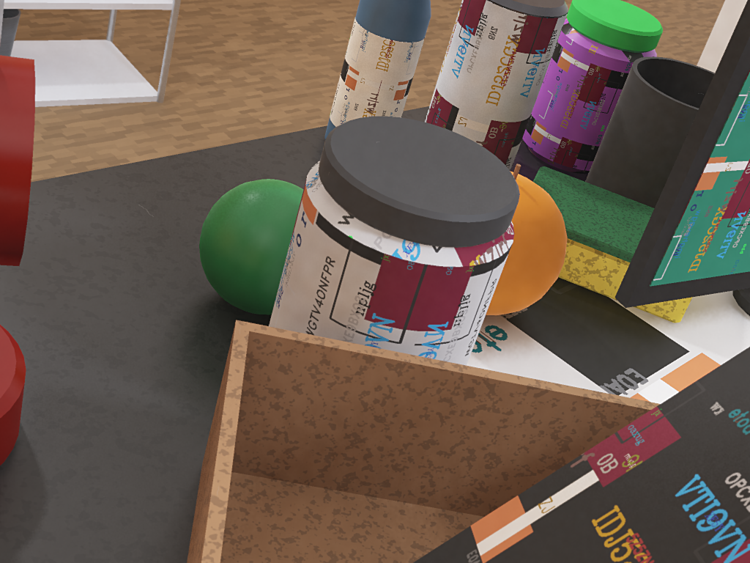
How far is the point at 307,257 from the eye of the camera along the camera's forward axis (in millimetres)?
462

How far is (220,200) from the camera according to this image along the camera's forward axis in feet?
1.826

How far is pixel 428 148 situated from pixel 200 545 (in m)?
0.195

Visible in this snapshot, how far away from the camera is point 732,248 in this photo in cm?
52.9

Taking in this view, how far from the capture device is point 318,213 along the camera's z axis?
451 mm

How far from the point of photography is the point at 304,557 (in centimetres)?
44.8

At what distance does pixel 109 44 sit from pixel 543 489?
1992mm

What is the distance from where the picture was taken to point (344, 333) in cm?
46.0

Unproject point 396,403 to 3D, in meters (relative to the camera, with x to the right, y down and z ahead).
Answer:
(0.009, 0.048, 0.458)

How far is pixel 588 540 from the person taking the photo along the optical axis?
1.093 feet

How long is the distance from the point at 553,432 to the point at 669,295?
10.1cm

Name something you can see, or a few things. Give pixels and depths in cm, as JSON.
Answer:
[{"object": "ball", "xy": [250, 242], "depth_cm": 53.6}]

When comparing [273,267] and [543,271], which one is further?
[543,271]

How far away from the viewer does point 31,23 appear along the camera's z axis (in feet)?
7.286

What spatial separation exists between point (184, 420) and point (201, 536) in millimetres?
133

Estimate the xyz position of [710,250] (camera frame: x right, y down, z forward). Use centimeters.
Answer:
(15.1, -1.4, 52.0)

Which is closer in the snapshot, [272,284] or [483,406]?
[483,406]

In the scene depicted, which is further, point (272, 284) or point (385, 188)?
point (272, 284)
